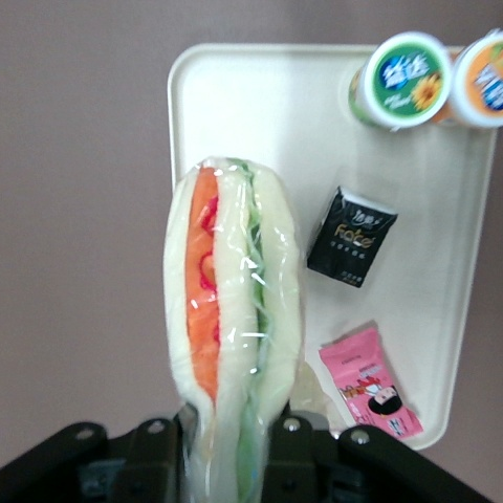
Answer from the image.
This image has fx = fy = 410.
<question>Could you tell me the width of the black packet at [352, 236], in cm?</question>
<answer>I'd estimate 5.1 cm.</answer>
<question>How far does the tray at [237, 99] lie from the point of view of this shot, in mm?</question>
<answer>About 333 mm from the camera.</answer>
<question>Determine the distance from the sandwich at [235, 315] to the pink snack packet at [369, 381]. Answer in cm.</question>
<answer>Just about 27.7 cm.</answer>
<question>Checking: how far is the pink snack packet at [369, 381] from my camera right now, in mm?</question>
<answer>About 365 mm from the camera.</answer>
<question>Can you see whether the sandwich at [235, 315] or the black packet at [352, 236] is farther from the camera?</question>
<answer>My answer is the black packet.</answer>
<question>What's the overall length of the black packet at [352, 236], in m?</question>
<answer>Maybe 0.071 m.</answer>
